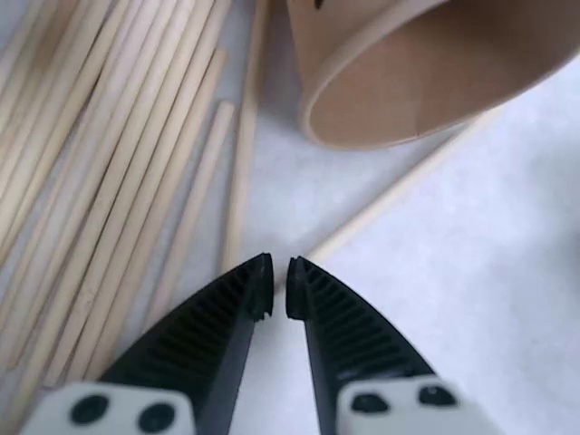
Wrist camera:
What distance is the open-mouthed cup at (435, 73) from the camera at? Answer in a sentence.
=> The z-distance from the camera to the open-mouthed cup at (435, 73) is 0.127 m.
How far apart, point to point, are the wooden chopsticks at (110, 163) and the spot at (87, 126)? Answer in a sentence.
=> From the wooden chopsticks at (110, 163) to the spot at (87, 126) it is 0.013 m.
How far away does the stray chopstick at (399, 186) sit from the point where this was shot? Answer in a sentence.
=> The camera depth at the stray chopstick at (399, 186) is 0.131 m.
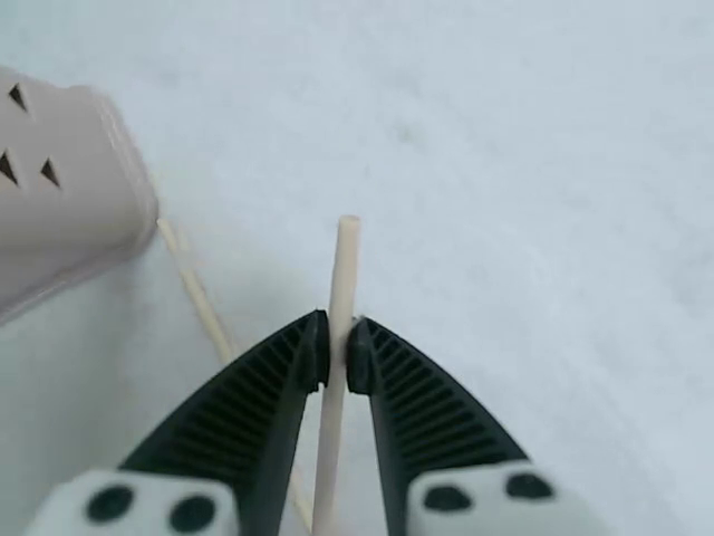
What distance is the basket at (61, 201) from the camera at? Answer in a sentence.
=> The z-distance from the camera to the basket at (61, 201) is 0.164 m.
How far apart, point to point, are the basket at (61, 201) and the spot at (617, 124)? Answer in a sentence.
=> From the basket at (61, 201) to the spot at (617, 124) it is 0.185 m.
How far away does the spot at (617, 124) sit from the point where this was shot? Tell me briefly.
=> The camera depth at the spot at (617, 124) is 0.170 m.
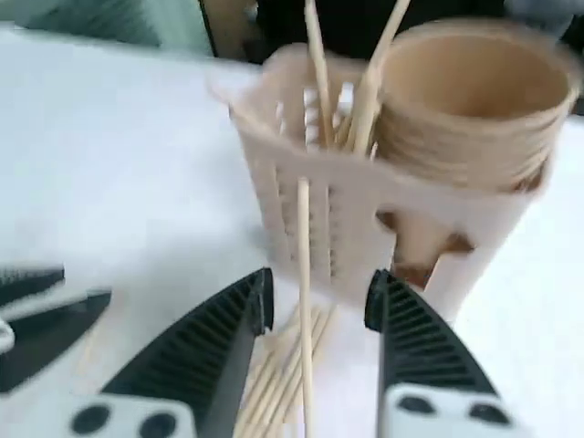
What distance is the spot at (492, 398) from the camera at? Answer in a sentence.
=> The z-distance from the camera to the spot at (492, 398) is 0.079 m.
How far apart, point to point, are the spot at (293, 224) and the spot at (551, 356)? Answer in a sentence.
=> From the spot at (293, 224) to the spot at (551, 356) it is 0.187 m.
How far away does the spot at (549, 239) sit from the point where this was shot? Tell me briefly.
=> The camera depth at the spot at (549, 239) is 0.317 m.
